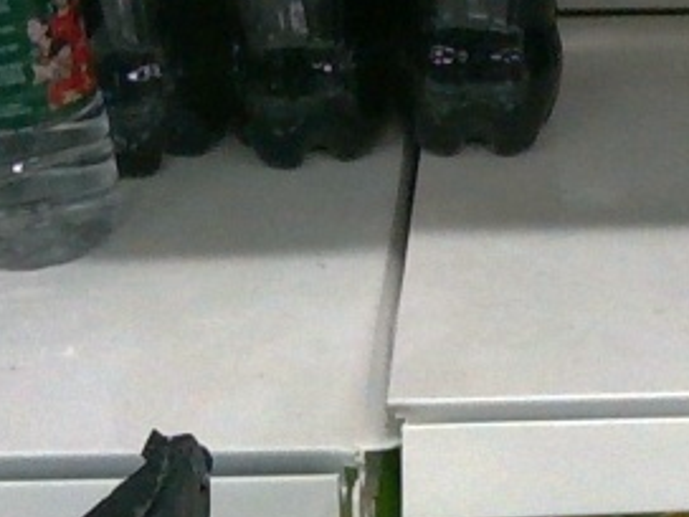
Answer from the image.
Check: the point at 444,264 nearer than 800 millimeters to camera? Reply YES or NO.

YES.

Check: the point at 550,140 nearer than 920 millimeters to camera? Reply YES or NO.

YES.

Check: the point at 59,160 nearer than 1000 millimeters to camera? Reply YES or NO.

YES.

